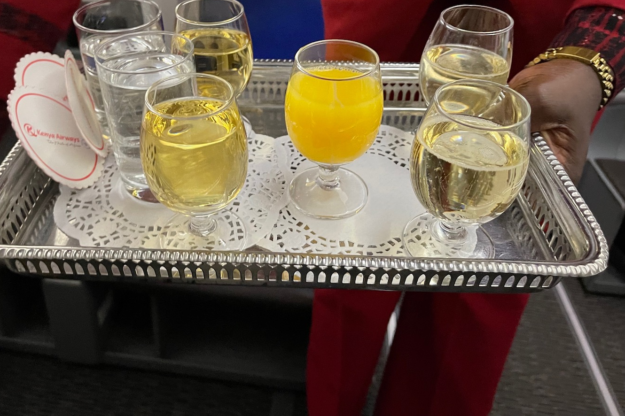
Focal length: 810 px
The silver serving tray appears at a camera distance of 46cm.
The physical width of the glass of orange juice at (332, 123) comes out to 6cm.
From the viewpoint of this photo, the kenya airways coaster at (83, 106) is 54cm away.
